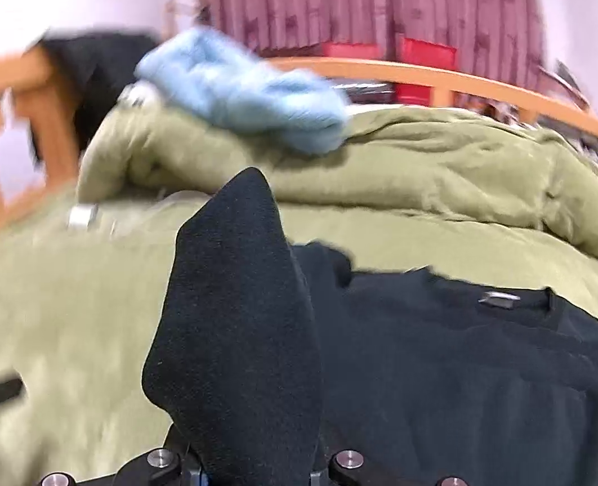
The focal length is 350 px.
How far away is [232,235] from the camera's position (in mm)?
91

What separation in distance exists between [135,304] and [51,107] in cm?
64.3

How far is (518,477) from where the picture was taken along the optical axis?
16.0 cm

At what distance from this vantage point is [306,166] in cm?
57.4

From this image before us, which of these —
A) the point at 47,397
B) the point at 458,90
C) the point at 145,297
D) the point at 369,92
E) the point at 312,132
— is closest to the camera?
the point at 47,397

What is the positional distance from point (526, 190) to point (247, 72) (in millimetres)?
617

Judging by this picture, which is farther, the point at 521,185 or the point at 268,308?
the point at 521,185

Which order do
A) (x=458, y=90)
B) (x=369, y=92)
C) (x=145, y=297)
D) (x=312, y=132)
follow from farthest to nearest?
(x=369, y=92) > (x=458, y=90) > (x=312, y=132) > (x=145, y=297)

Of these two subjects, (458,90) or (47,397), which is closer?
(47,397)

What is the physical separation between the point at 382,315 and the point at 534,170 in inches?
18.36

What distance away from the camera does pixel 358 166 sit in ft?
1.863

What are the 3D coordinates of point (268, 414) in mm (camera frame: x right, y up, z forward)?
(-7, -43, 80)

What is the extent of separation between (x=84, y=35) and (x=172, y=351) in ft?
2.920

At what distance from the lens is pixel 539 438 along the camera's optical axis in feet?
0.608

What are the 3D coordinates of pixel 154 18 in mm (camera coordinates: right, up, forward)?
(-801, 1427, 1676)

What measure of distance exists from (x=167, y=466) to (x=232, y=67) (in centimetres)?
78.2

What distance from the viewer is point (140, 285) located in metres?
0.366

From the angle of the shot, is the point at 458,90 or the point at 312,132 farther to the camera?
the point at 458,90

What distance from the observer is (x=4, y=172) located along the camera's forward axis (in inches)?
21.03

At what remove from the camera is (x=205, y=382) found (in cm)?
8.0

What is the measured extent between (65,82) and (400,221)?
0.812 m

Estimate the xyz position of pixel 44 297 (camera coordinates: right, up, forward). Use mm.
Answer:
(-315, -56, 345)

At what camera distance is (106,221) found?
545mm
